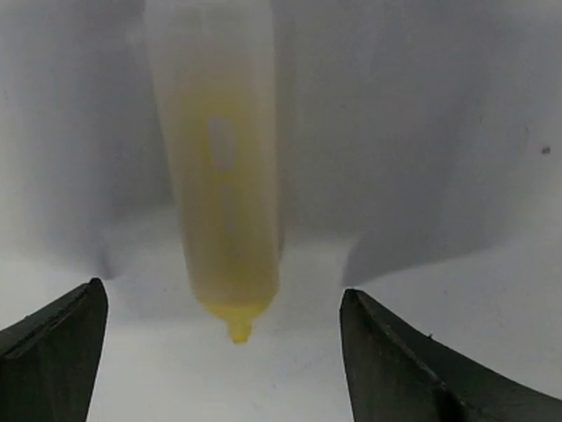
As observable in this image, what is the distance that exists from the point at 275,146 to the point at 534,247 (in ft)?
0.26

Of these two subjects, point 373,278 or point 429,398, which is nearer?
point 429,398

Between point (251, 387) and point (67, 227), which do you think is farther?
point (251, 387)

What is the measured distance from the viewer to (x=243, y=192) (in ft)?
0.43

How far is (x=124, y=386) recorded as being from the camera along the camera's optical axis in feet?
0.64

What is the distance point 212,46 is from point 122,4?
0.02m

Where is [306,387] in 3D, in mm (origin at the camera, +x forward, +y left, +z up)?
(198, -9, -64)

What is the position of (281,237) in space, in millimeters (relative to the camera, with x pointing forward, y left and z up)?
(147, 0, -7)

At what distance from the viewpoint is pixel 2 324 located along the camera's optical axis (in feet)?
0.56

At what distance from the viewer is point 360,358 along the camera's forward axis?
127 mm

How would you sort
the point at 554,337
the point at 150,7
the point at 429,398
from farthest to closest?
the point at 554,337 → the point at 150,7 → the point at 429,398

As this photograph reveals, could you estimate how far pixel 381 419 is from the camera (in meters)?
0.11

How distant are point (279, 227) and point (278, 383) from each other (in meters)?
0.08

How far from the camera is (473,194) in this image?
13.8cm

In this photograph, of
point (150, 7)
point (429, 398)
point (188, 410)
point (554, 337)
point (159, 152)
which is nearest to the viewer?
point (429, 398)

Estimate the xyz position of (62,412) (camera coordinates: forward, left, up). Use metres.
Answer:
(0.111, 0.046, -0.043)

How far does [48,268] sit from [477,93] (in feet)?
0.40

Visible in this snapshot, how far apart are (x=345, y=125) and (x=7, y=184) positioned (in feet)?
0.27

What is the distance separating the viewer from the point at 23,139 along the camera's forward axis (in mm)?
123

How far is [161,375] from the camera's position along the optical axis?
0.628ft

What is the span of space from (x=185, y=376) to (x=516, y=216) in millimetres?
120

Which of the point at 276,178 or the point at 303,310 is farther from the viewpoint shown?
the point at 303,310

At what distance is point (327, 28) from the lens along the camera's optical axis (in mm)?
109
